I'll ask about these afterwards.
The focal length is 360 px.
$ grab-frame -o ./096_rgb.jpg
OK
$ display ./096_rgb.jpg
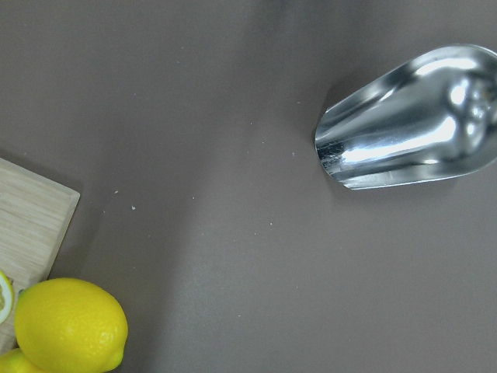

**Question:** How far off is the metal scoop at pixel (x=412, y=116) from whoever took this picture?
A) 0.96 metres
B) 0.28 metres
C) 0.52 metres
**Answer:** B

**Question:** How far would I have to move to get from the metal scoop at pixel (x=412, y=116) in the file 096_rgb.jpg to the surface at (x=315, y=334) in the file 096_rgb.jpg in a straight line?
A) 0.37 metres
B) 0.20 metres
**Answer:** B

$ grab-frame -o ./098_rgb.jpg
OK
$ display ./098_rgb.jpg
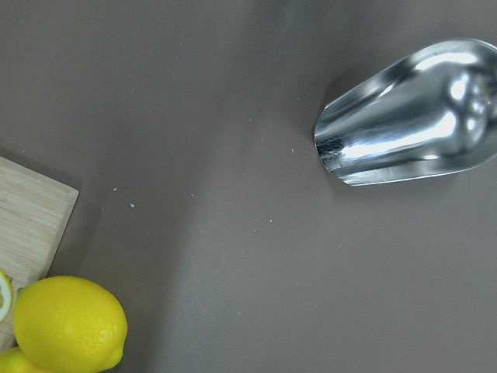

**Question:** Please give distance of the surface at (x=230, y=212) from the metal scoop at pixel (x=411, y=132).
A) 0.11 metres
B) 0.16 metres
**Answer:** B

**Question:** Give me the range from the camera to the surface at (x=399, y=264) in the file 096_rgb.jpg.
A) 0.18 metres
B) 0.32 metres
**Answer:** B

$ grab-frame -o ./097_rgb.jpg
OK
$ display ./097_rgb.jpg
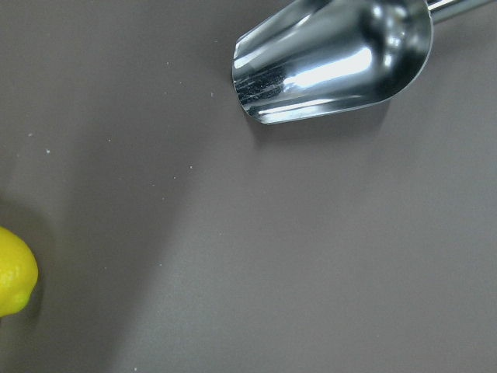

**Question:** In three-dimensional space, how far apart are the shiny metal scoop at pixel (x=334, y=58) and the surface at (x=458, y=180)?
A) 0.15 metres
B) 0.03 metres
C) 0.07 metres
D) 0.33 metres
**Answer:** A

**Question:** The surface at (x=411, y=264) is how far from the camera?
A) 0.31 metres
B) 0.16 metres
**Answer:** A

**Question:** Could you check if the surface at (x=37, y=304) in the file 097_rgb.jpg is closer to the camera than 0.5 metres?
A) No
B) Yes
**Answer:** B

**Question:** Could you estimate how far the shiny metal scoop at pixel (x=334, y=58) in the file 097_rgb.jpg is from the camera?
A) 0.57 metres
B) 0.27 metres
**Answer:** B

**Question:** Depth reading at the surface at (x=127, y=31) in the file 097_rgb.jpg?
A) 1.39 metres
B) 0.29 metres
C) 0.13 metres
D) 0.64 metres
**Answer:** B

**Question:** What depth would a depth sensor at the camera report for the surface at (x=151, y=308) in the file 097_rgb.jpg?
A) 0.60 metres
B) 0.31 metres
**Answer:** B

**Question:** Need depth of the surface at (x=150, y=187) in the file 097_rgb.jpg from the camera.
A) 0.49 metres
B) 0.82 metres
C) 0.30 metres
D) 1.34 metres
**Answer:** C

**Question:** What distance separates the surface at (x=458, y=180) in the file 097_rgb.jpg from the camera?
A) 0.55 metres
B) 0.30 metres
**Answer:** B

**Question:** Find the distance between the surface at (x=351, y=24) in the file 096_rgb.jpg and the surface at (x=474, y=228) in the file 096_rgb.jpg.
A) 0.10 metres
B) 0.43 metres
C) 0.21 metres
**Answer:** C

